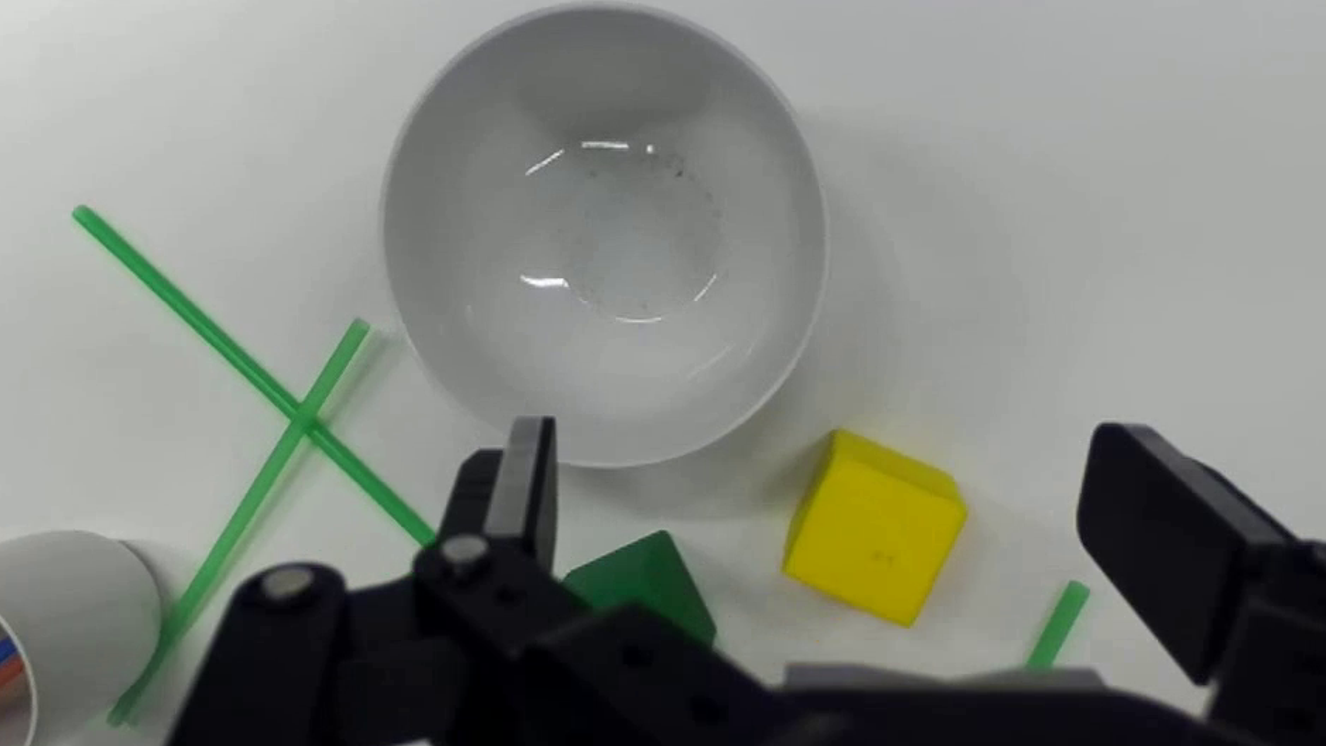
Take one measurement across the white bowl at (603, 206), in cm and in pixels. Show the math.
Actual size ≈ 15.3 cm
Opposite edges: (605, 4), (605, 465)
Apparent size = 465 - 4 = 461 px
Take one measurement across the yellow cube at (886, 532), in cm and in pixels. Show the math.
Actual size ≈ 5.3 cm
Opposite edges: (805, 496), (944, 559)
Apparent size = √((944 - 805)² + (559 - 496)²) = 153 px
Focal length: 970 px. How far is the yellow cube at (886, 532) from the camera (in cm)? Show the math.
Depth = focal length × actual size / apparent size = 970 × 5.3 / 153 = 33.6 cm
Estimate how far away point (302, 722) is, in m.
0.087
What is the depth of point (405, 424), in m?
0.429
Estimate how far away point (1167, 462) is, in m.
0.143
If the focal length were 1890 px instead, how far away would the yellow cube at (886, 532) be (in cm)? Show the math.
Depth = focal length × actual size / apparent size = 1890 × 5.3 / 153 = 65.5 cm
